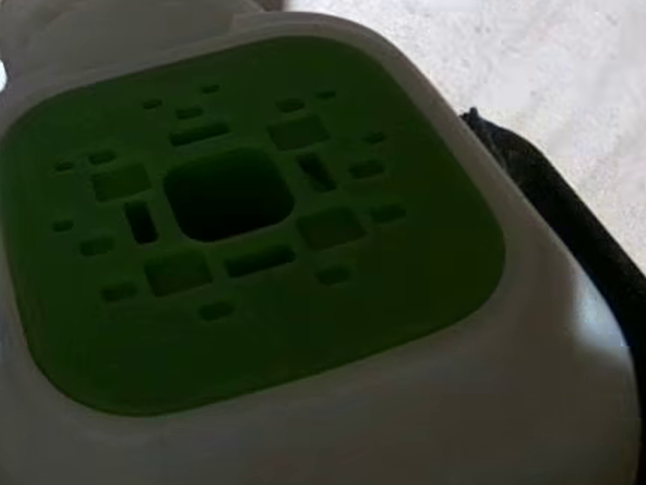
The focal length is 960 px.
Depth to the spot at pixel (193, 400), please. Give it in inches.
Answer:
Approx. 2.7 inches
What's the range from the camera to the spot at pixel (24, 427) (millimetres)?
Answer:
Approx. 69 millimetres
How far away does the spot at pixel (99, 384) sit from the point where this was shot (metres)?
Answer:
Approx. 0.069 metres
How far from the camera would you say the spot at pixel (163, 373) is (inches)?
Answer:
Approx. 2.7 inches
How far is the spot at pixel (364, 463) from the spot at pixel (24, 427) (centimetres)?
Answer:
Approx. 2.4 centimetres
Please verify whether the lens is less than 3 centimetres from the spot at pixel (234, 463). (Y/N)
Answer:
N
